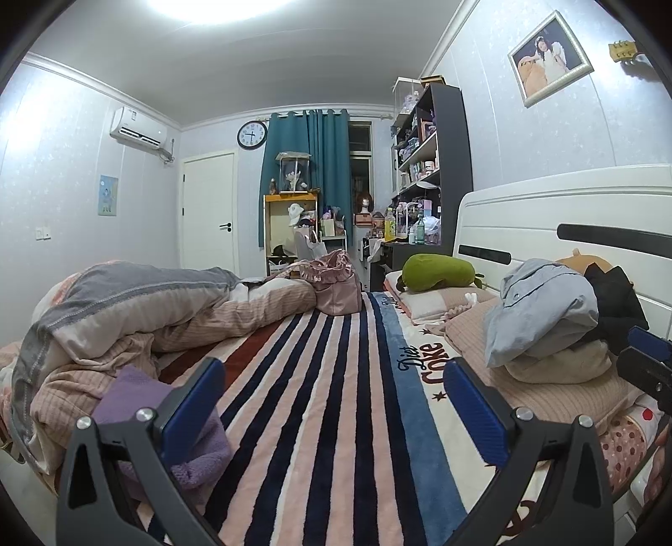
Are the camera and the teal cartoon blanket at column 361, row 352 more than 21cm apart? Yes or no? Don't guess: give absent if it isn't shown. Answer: absent
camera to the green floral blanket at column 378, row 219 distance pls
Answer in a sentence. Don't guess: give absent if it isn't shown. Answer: absent
Check whether the camera can see a striped blanket. Yes or no? Answer: yes
